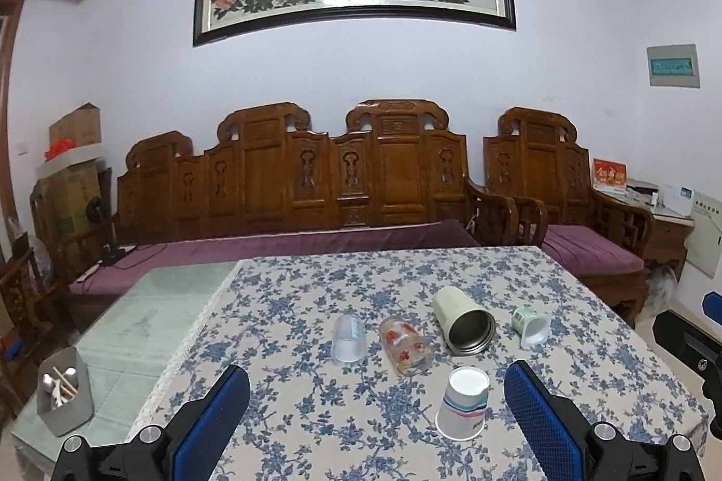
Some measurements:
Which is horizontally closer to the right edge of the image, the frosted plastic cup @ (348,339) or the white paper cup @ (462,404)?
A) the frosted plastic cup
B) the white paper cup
B) the white paper cup
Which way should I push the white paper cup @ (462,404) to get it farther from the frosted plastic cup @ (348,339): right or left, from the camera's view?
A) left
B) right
B) right
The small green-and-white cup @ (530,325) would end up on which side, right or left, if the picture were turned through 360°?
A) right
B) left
A) right
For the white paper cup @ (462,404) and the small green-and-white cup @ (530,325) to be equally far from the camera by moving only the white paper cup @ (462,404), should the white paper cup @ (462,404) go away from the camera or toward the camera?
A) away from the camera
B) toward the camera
A) away from the camera
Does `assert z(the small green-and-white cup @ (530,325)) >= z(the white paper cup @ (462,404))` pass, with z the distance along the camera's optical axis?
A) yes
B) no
A) yes
